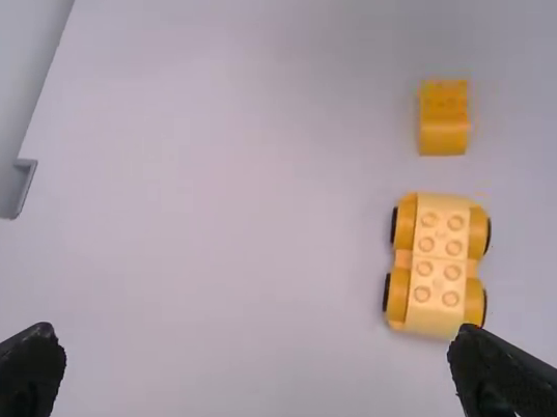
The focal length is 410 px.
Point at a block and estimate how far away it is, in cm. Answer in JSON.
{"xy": [445, 118], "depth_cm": 29.2}
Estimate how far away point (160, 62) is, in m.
0.417
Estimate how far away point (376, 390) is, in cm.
27.0
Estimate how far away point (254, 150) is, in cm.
35.3
